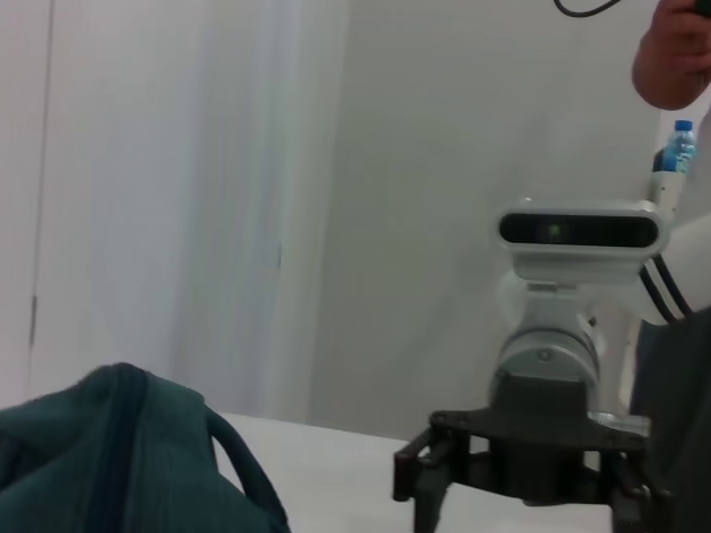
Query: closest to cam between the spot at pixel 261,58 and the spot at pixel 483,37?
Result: The spot at pixel 261,58.
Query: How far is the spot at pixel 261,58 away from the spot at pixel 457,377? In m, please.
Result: ~0.90 m.
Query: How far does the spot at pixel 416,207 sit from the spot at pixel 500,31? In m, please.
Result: ~0.41 m.
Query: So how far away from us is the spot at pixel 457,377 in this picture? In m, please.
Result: ~1.80 m.
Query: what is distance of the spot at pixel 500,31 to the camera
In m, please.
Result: ~1.72 m.
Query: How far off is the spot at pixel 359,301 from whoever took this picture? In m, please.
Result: ~1.78 m.
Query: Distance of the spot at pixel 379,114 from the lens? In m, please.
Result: ~1.74 m.
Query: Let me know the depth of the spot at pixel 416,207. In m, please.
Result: ~1.76 m.
